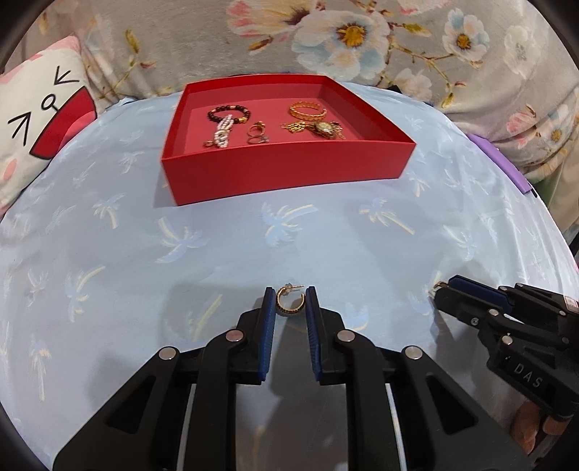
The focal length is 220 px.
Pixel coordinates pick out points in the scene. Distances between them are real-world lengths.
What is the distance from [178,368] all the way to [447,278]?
191 mm

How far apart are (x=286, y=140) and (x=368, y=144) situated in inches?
4.29

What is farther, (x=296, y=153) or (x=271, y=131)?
(x=271, y=131)

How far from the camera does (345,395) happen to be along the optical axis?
0.095 meters

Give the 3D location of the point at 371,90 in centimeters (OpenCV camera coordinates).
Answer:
(18.9, -33.4, 40.9)

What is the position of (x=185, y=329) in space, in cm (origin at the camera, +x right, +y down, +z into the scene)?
(-6.1, 5.5, 11.1)

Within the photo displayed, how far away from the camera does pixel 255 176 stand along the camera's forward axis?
6.92 inches

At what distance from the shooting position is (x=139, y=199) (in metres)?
0.175

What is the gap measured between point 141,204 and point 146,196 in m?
0.012

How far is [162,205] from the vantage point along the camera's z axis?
173 mm

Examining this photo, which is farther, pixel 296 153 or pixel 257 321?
pixel 296 153

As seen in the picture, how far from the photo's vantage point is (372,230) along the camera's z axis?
17.4 cm

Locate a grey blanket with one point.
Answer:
(362, 44)

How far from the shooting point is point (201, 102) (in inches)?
11.72

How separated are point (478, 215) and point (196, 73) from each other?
589 millimetres

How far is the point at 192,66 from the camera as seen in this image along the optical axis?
0.354 m

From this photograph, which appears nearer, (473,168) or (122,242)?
(122,242)

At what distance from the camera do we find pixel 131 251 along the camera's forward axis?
0.139 m
